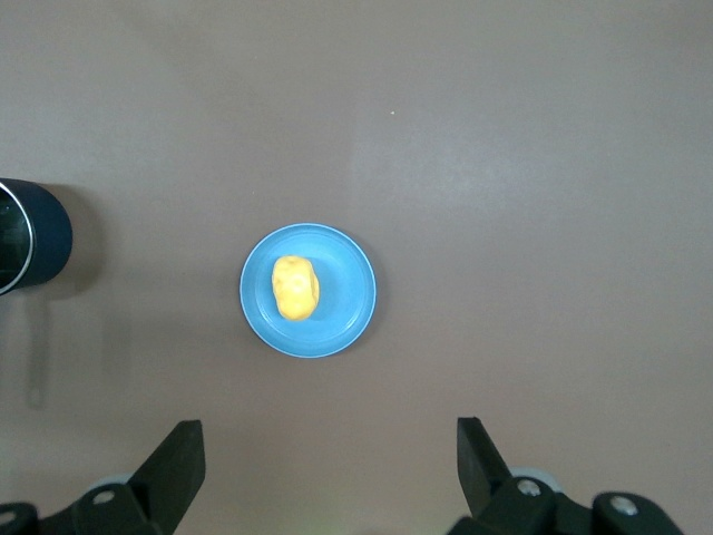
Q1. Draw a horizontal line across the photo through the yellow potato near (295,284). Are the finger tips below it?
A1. Yes.

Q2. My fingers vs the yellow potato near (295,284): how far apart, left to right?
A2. 2.8in left.

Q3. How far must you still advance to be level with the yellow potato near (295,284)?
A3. 16.8in.

